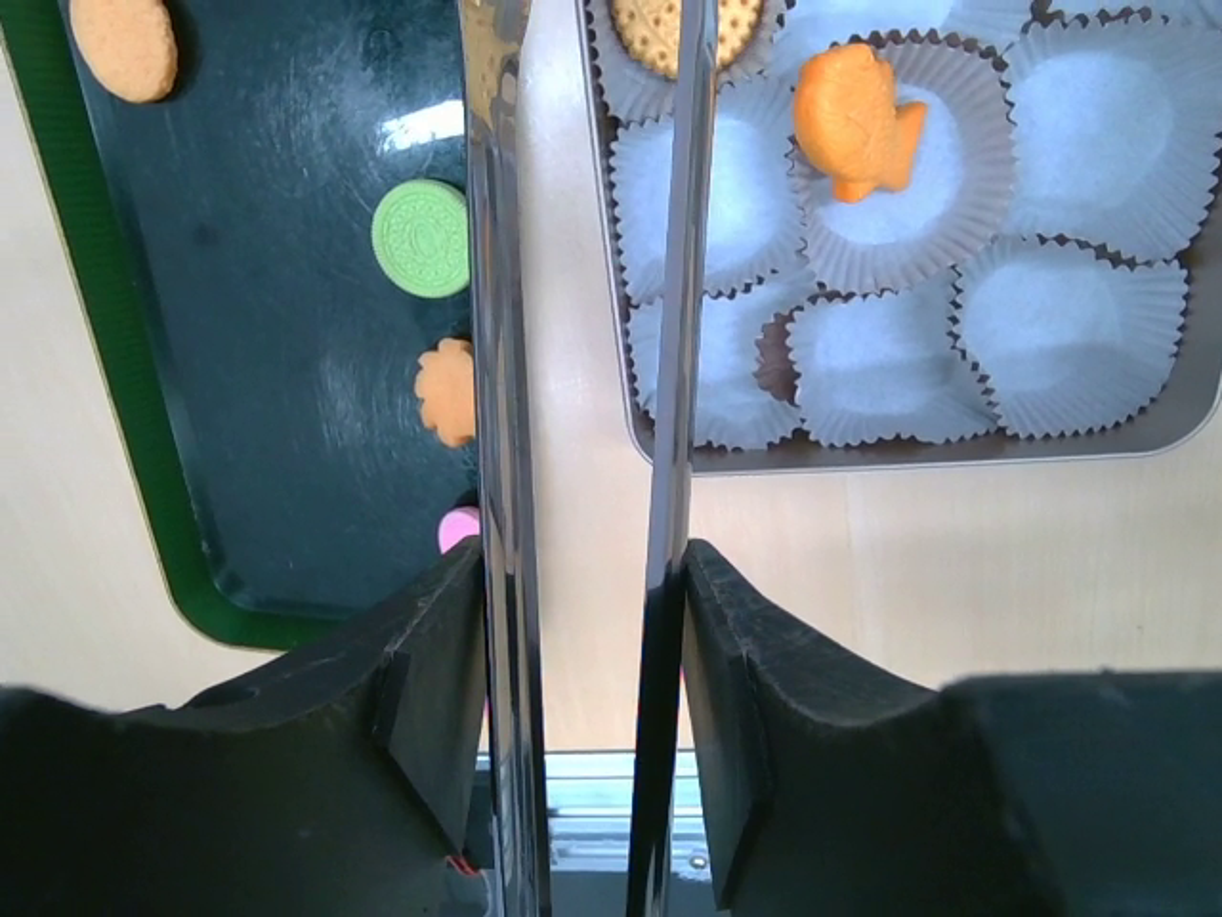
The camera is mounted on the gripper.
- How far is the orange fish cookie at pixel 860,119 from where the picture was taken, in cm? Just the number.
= 22.0
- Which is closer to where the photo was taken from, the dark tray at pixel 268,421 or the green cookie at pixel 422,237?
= green cookie
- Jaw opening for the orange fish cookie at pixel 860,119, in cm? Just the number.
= 3.3
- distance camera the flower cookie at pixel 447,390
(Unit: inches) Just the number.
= 11.7
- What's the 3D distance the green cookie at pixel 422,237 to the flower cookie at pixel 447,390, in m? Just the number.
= 0.059
